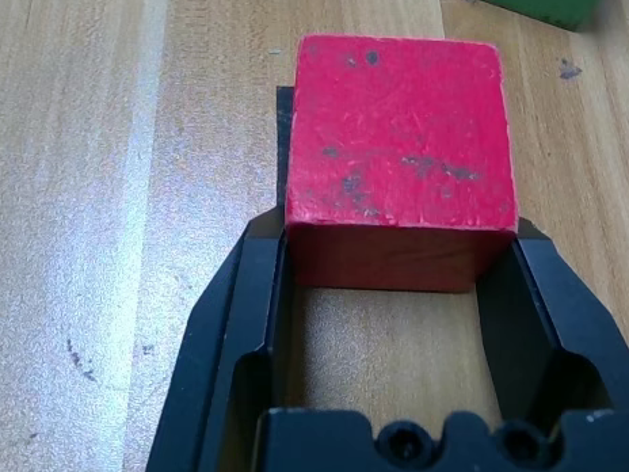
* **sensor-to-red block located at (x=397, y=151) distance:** 9.7 cm
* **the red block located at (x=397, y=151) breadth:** 4.0 cm
